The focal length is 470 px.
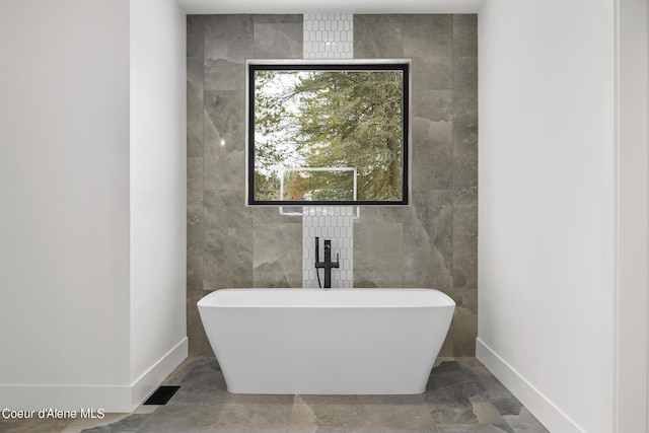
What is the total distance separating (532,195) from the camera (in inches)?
108

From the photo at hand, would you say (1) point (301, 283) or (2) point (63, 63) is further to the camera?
(1) point (301, 283)

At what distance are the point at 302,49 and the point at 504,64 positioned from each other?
1581 mm

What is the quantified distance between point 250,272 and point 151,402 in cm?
127

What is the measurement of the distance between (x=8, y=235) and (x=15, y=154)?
467 millimetres

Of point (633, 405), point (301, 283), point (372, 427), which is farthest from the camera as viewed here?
point (301, 283)

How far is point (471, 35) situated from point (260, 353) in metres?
2.97

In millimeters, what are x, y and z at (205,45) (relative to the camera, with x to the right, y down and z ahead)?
(-980, -1410, 3844)

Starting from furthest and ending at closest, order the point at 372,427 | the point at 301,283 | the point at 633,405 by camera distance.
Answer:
1. the point at 301,283
2. the point at 372,427
3. the point at 633,405

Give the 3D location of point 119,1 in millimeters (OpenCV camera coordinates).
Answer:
(-1180, -1236, 2686)

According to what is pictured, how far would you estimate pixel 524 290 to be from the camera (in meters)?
2.86

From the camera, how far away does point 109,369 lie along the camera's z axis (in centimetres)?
271

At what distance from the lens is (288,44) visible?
3836 millimetres

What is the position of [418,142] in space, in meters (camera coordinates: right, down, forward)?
(0.77, -0.60, 3.82)

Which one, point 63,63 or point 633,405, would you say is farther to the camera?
point 63,63

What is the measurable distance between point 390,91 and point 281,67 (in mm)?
952

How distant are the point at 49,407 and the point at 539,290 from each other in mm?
2897

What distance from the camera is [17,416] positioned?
2658 mm

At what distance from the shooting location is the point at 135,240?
278 centimetres

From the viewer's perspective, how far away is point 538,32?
2.67m

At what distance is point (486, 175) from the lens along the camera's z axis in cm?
361

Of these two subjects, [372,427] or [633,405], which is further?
[372,427]

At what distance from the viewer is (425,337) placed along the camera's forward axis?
2.88 meters
